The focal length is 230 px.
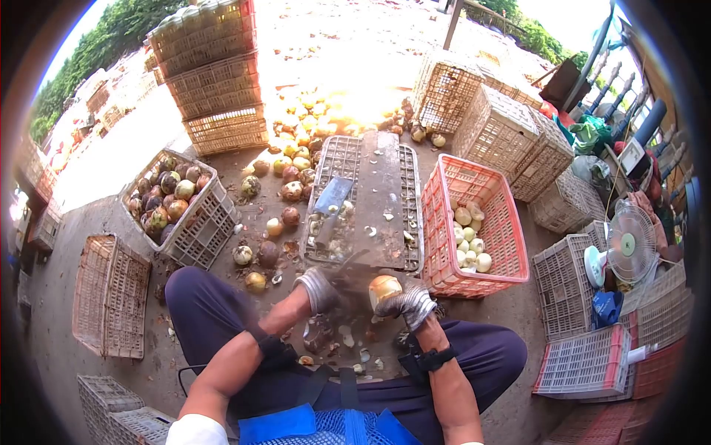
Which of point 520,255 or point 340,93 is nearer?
point 520,255

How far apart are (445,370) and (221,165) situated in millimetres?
1260

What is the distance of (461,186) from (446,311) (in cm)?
55.6

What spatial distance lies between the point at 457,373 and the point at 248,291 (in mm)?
691

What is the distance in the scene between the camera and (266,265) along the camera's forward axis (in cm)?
80.3

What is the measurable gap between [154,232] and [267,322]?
57.8 centimetres

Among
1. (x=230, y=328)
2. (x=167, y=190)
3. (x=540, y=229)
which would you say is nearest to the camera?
(x=230, y=328)

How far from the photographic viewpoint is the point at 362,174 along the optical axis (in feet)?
2.268

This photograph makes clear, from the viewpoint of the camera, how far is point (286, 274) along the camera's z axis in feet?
2.730

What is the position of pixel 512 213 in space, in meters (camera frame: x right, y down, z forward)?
(0.622, -0.083, 0.738)

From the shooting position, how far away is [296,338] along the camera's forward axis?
709 mm

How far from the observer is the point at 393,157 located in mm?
739

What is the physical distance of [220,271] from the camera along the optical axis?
778 millimetres

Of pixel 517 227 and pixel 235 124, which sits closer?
pixel 517 227

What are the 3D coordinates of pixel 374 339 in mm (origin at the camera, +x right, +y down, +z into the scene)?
(72, 363, 735)

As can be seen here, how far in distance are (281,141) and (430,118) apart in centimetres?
88.2

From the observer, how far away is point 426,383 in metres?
0.346

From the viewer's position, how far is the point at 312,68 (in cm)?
151.3

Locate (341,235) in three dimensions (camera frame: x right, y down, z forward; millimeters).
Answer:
(-34, 2, 626)

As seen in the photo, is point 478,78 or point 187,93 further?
point 478,78

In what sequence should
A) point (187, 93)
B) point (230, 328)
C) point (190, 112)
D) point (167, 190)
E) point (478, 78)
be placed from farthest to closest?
1. point (478, 78)
2. point (190, 112)
3. point (187, 93)
4. point (167, 190)
5. point (230, 328)

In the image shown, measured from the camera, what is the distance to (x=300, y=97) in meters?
1.083

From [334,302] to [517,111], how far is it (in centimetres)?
113.1
